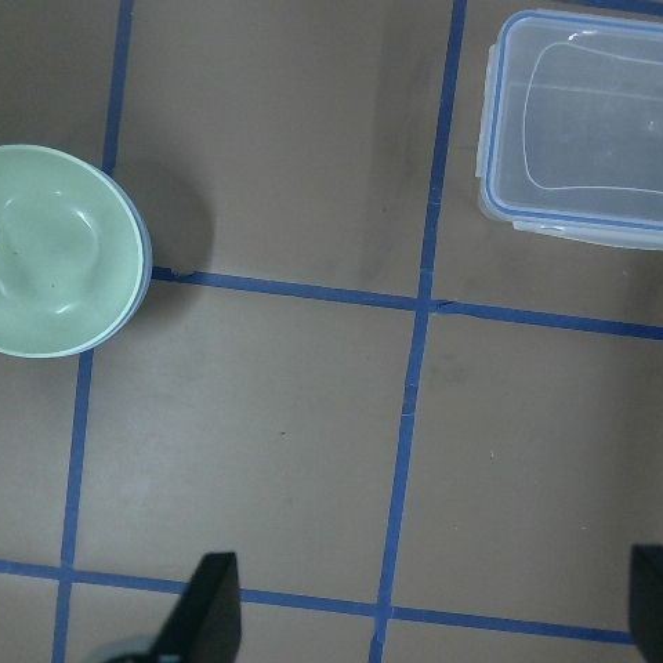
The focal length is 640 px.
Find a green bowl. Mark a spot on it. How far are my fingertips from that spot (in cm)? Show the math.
Where the fingertips would meet: at (429, 562), depth ≈ 16.0 cm
Green bowl: at (46, 256), depth ≈ 46.7 cm
Forward = object depth − fingertip depth = 46.7 − 16.0 = 30.7 cm
Right of the fingertips ≈ -25.7 cm
Down from the fingertips ≈ -11.3 cm
Total distance = √(forward² + right² + down²) = √(30.7² + (-25.7)² + (-11.3)²) = 41.6 cm
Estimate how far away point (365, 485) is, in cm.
49.2
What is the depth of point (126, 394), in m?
0.49
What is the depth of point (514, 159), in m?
0.40
